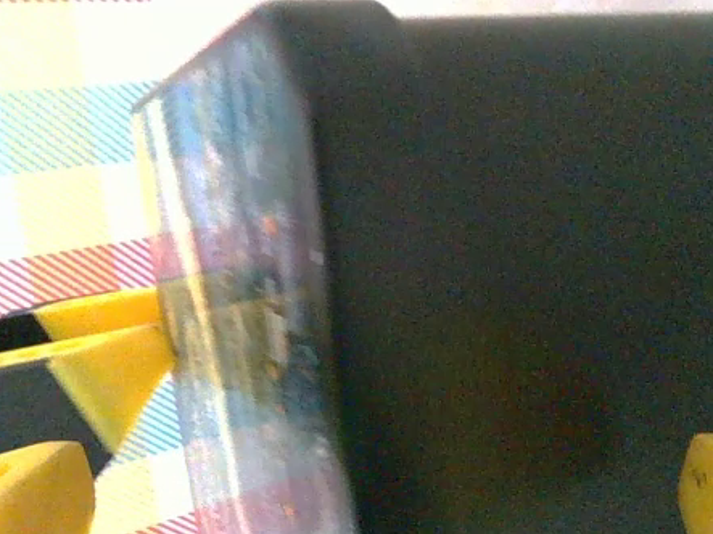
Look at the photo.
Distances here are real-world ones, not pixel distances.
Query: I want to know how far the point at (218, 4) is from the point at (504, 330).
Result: About 39.1 cm
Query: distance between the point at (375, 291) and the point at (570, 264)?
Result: About 3.1 cm
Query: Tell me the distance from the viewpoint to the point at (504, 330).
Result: About 8.4 cm
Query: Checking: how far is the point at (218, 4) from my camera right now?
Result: About 41.1 cm
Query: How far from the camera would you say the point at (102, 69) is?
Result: About 68.5 cm
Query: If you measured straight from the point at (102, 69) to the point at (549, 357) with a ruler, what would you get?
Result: About 70.7 cm
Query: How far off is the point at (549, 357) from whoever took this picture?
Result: About 8.8 cm
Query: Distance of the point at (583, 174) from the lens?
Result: About 8.7 cm
